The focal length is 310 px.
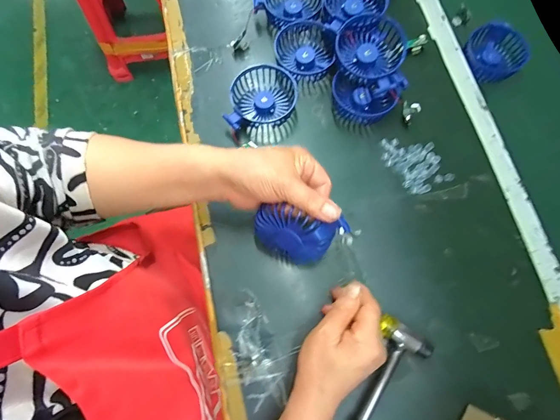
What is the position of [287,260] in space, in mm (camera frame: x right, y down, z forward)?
(9, 63, 390)

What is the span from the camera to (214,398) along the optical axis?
364mm

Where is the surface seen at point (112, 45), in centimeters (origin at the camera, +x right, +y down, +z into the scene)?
(-58.9, -57.9, 108.8)

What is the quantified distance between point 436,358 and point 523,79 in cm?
67.4

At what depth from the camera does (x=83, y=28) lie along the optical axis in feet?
4.06

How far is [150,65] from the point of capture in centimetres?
121.5

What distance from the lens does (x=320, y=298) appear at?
373 millimetres

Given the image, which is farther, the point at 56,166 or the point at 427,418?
the point at 427,418

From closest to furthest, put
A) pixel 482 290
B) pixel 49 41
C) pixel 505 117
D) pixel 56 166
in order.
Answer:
pixel 56 166
pixel 482 290
pixel 505 117
pixel 49 41

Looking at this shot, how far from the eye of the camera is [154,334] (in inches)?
11.26

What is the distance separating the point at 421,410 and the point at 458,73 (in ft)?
1.46

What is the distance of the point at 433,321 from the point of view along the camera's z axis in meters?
0.36

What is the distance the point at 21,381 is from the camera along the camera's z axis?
0.648ft

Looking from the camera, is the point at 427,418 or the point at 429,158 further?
the point at 429,158

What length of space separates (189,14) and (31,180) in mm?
362

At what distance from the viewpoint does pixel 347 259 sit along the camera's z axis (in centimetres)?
38.3

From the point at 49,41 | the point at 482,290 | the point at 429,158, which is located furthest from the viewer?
the point at 49,41

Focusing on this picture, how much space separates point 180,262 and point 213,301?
10.5 cm

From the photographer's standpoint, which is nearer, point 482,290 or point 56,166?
point 56,166

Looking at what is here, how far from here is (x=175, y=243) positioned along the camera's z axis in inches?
18.36

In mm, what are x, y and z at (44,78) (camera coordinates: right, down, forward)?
(-940, -525, 1241)

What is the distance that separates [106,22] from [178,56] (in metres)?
0.81

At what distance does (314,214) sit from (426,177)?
20.1 cm
